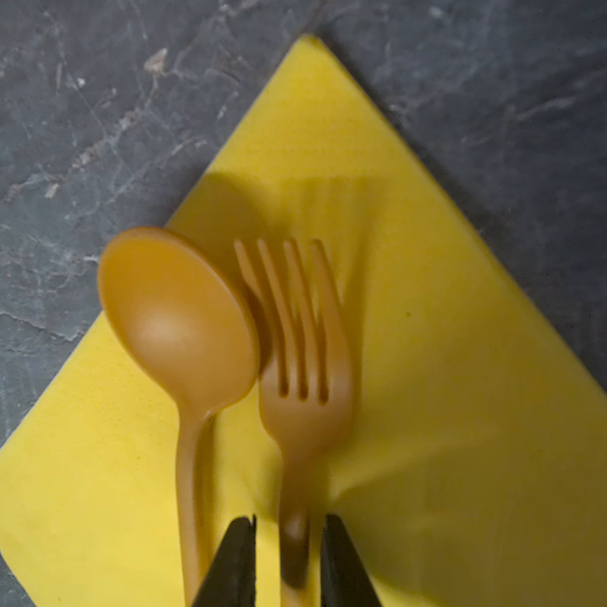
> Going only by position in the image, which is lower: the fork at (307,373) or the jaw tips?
the jaw tips
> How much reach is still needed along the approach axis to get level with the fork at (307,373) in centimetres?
1
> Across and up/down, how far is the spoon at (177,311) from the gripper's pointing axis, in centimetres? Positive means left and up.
+2, +5
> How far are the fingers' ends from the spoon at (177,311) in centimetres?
6
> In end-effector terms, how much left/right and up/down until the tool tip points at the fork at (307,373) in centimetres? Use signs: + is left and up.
-1, +4
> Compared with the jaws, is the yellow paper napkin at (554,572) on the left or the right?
right
